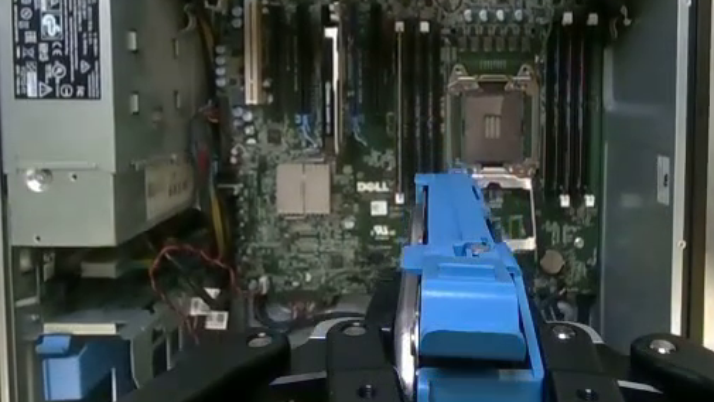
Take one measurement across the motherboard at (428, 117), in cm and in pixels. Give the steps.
Actual span ≈ 31.2 cm
Opposite edges: (226, 127), (599, 110)
Span in pixels = sqrt((599 - 226)^2 + (127 - 110)^2) = 373 px
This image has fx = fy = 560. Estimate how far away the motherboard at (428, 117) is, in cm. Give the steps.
Distance = focal length * actual span / span in pixels = 560 * 31.2 / 373 = 46.8 cm
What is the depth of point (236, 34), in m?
0.455
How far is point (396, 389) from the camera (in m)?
0.084
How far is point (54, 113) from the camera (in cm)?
31.8
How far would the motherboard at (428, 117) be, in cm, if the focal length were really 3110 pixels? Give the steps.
Distance = focal length * actual span / span in pixels = 3110 * 31.2 / 373 = 260.1 cm
